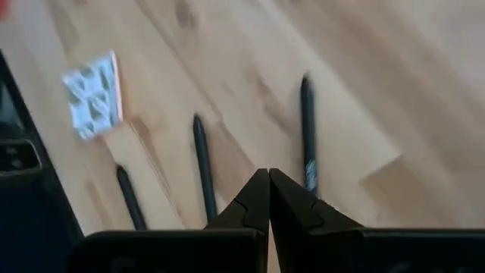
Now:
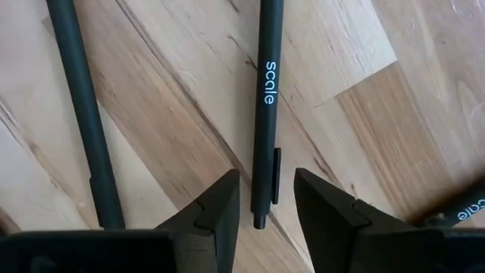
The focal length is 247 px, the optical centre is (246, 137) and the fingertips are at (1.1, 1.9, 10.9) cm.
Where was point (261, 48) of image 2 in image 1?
[304, 157]
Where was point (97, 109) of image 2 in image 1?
[212, 187]
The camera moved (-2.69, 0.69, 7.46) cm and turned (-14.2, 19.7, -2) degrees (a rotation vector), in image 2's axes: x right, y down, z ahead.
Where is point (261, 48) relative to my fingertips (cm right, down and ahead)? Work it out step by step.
Match in image 1: (304, 157)
Lens distortion: small
With the camera's turn undone = (304, 157) rotated by (14.2, -19.7, 2) degrees = (218, 95)
Shift in y = 95 - 48 = 47 px
Pixels from centre = 95 - 137 = -42 px
Depth = (focal length * move down - pixels from centre * move ahead) / shift = (247 * 0.69 - (-42) * 7.46) / 47 = (170.43 - (-313.32)) / 47 = 483.75 / 47 = 10.3 cm
Right of the camera = (x - centre x) * depth / focal length = (261 - 246) * 10.3 / 247 = 0.6 cm
Down from the camera = (y - centre y) * depth / focal length = (48 - 137) * 10.3 / 247 = -3.7 cm
Offset = (right, down, depth) - fingertips = (0.6, -3.7, 10.3) - (1.1, 1.9, 10.9) = (-0.5, -5.6, -0.6) cm
Between the fingers? no
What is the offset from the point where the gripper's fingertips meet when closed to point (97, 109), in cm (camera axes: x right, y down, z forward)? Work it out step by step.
Match in image 1: (212, 187)
Lens distortion: small, but the parallax is too slight for a reliable depth
Depth by eye: about 11.9 cm
Right of the camera = (x - centre x) * depth / focal length = (97 - 246) * 11.9 / 247 = -7.2 cm
Down from the camera = (y - centre y) * depth / focal length = (109 - 137) * 11.9 / 247 = -1.3 cm
Offset = (right, down, depth) - fingertips = (-7.2, -1.3, 11.9) - (1.1, 1.9, 10.9) = (-8.3, -3.2, 1.0) cm
Between the fingers? no
